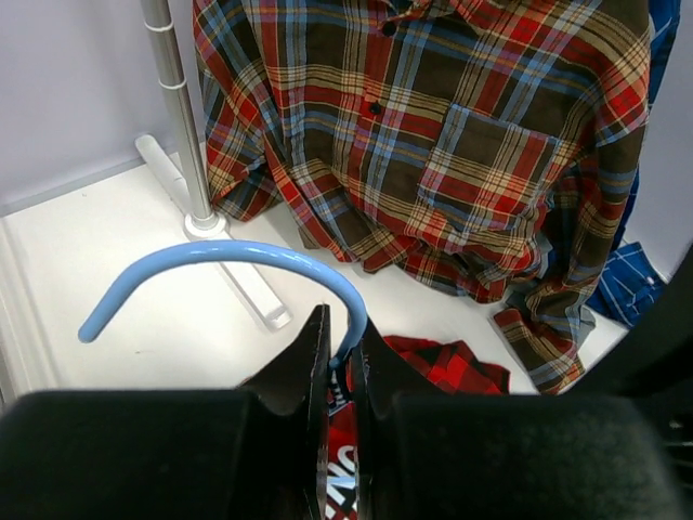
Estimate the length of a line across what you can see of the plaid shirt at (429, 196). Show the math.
Physical size ≈ 46.2 cm
Endpoints: (212, 196), (627, 196)
Apparent size = 627 − 212 = 415 px
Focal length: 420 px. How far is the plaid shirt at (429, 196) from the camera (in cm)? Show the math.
Depth = focal length × physical size ÷ apparent size = 420 × 46.2 ÷ 415 = 46.8 cm
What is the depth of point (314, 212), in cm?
54.1
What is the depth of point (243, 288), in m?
0.55
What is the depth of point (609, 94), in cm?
36.4
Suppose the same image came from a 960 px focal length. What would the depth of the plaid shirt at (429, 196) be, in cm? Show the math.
Depth = focal length × physical size ÷ apparent size = 960 × 46.2 ÷ 415 = 106.9 cm
